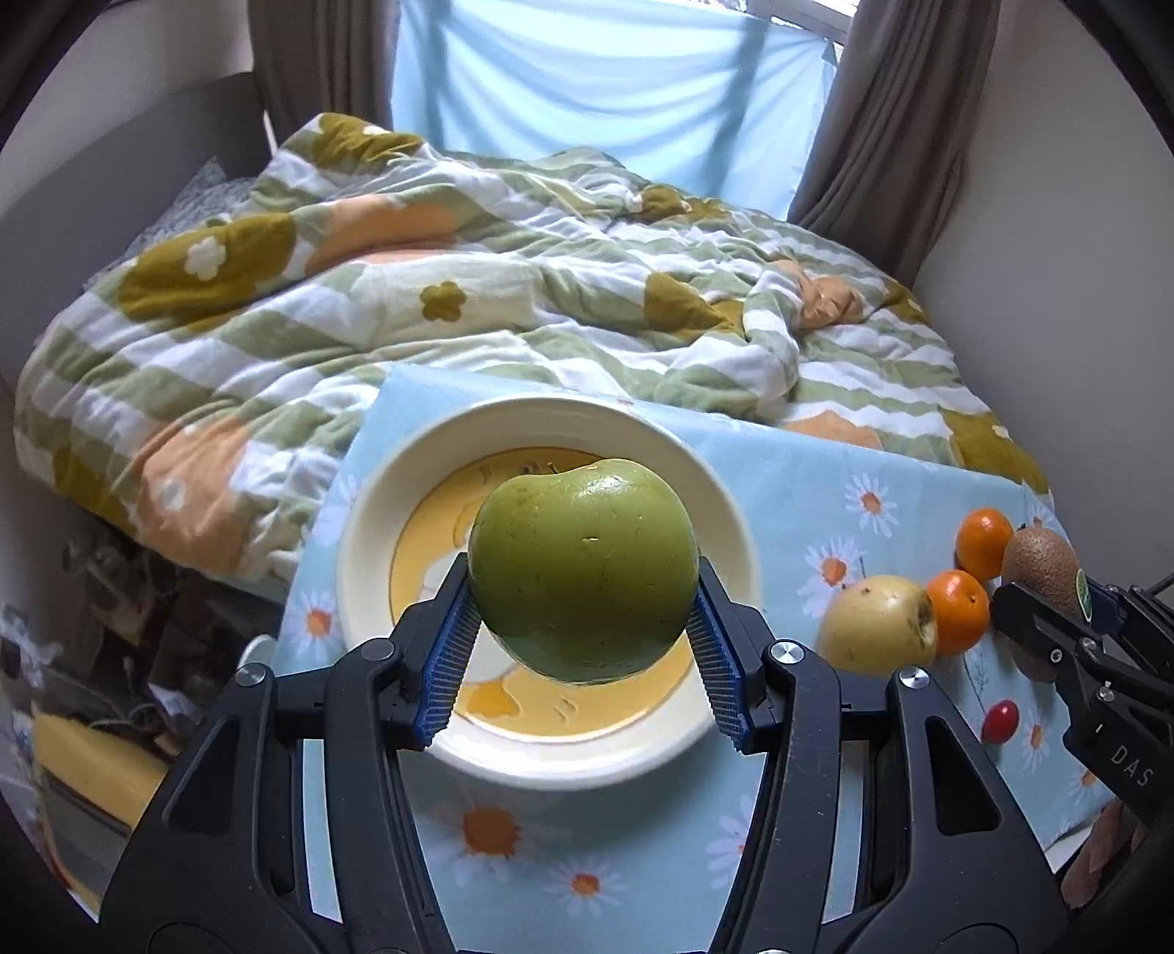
From this photo, how wide is the green apple at (585, 558)?
[1] 3 in
[2] 2 in

2

The plate or the green apple at (585, 558): which one is farther away from the camera?
[1] the plate
[2] the green apple

1

